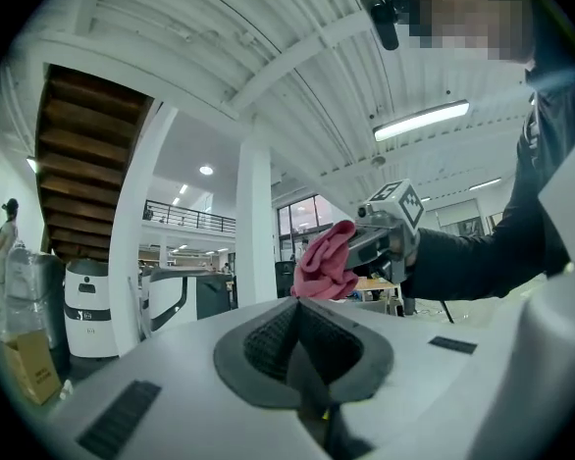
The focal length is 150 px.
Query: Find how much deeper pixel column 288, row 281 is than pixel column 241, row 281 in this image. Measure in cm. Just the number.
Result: 95
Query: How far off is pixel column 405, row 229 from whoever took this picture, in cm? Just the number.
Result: 18
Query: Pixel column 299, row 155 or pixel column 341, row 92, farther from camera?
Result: pixel column 299, row 155
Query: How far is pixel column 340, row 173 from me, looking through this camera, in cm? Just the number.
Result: 251
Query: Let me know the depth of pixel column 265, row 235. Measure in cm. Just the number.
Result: 124
